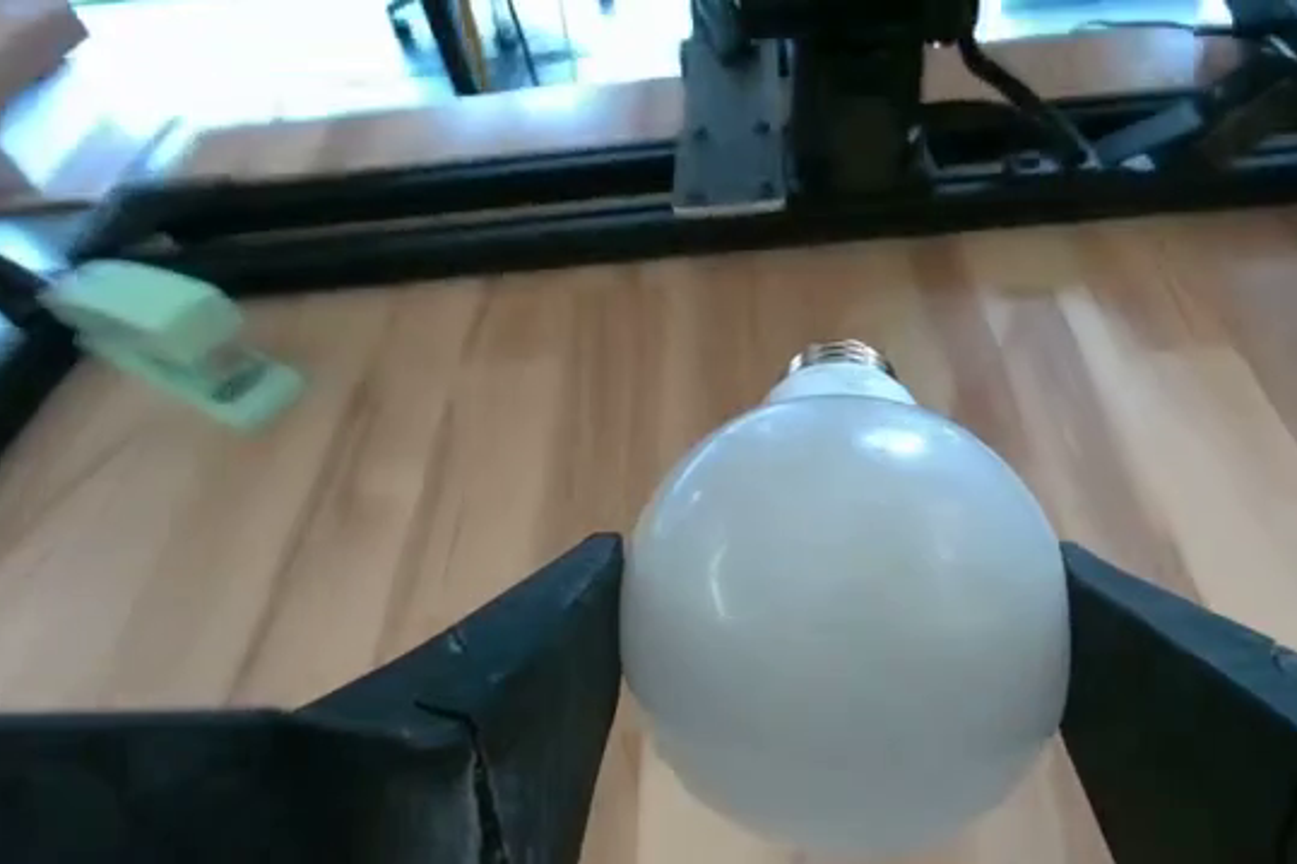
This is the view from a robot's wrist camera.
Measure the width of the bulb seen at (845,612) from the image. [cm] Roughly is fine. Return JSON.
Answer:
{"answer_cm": 5}
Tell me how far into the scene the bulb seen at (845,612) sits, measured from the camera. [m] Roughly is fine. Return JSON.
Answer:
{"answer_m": 0.08}
